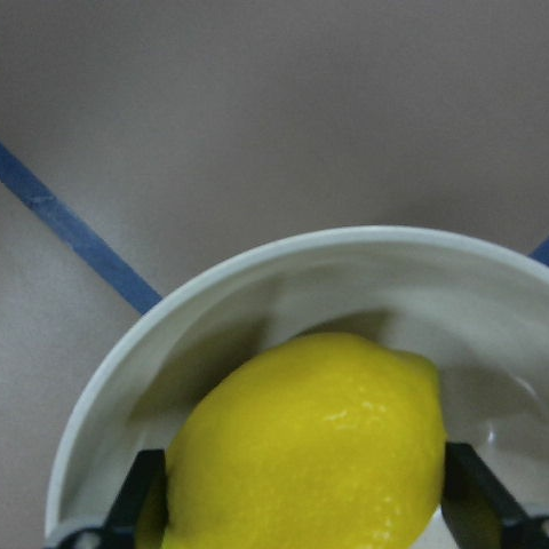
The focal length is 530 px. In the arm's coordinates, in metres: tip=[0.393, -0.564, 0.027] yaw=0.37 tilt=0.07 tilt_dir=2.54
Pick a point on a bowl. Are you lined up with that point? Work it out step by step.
Bowl: pixel (527, 349)
Where the gripper would land: (301, 466)
Offset right in the image ≈ 0.079 m
Offset up in the image ≈ 0.028 m
Image right, in the arm's axes = (cos(yaw), sin(yaw)) = (cos(0.37), sin(0.37)) = (0.932, 0.362)
Image up, in the arm's axes = (-sin(yaw), cos(yaw)) = (-0.362, 0.932)
Move = offset right × image right + offset up × image up = 0.079 × (0.932, 0.362) + 0.028 × (-0.362, 0.932) = (0.063, 0.055) m
New position = tip + move = (0.393, -0.564) + (0.063, 0.055) = (0.456, -0.509) m
Length of the move = √(0.063² + 0.055²) = 0.084 m
Lined up (within 0.02 m)? 0.084 ≥ 0.02, so no
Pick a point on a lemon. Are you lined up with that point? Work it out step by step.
Lemon: pixel (313, 451)
Where the gripper would land: (301, 466)
Offset right in the image ≈ 0.003 m
Offset up in the image ≈ 0.015 m
Image right, in the arm's axes = (cos(yaw), sin(yaw)) = (cos(0.37), sin(0.37)) = (0.932, 0.362)
Image up, in the arm's axes = (-sin(yaw), cos(yaw)) = (-0.362, 0.932)
Move = offset right × image right + offset up × image up = 0.003 × (0.932, 0.362) + 0.015 × (-0.362, 0.932) = (-0.003, 0.015) m
New position = tip + move = (0.393, -0.564) + (-0.003, 0.015) = (0.390, -0.549) m
Length of the move = √((-0.003)² + 0.015²) = 0.015 m
Lined up (within 0.02 m)? 0.015 < 0.02, so yes
